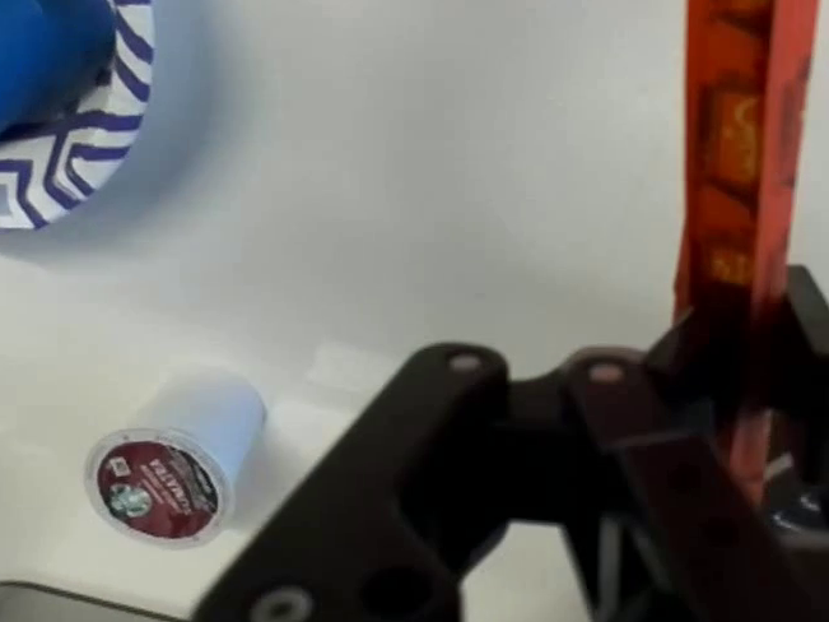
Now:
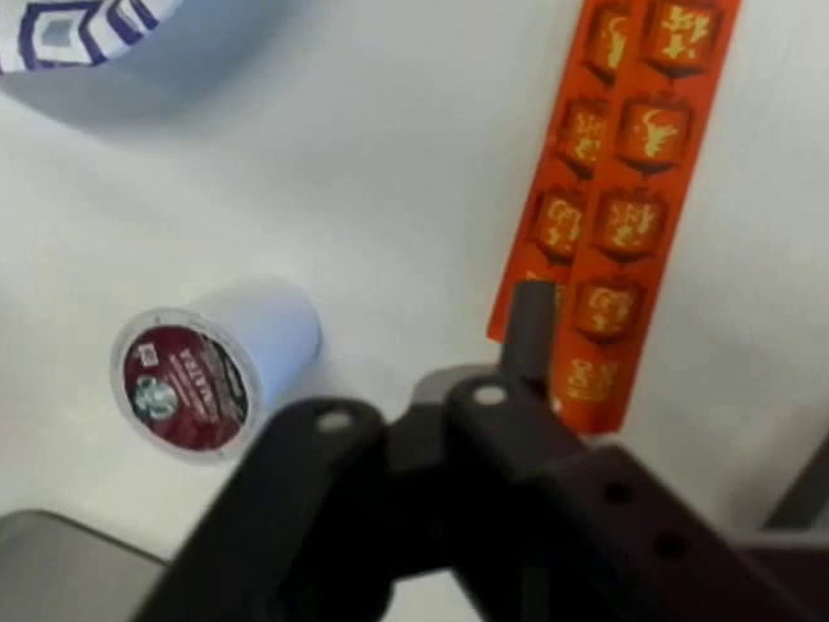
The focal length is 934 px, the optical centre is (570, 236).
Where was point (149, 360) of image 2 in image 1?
[121, 470]
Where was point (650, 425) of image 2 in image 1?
hidden
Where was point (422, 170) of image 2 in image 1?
[347, 270]
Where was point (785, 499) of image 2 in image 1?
hidden
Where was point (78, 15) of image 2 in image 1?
[11, 180]
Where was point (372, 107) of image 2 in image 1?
[296, 221]
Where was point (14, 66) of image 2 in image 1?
out of view
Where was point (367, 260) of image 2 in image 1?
[303, 346]
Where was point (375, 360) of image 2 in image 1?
[319, 426]
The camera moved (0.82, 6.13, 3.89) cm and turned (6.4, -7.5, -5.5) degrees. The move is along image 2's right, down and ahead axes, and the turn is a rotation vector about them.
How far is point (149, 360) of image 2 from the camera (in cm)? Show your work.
In image 1: (121, 470)
Lens distortion: small
With the camera's turn undone = (121, 470) rotated by (-6.4, 7.5, 5.5) degrees = (228, 530)
Disparity in y = 530 - 360 = 170 px
Pixels from centre = 530 - 236 = 294 px
Depth = (focal length · move down - pixels from centre · move ahead) / disparity = (934 · 6.13 - 294 · 3.89) / 170 = (5725.42 - 1143.66) / 170 = 4581.76 / 170 = 27.0 cm
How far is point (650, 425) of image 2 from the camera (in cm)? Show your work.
In image 1: hidden, so can't triangulate
Depth by eye ≈ 28.9 cm
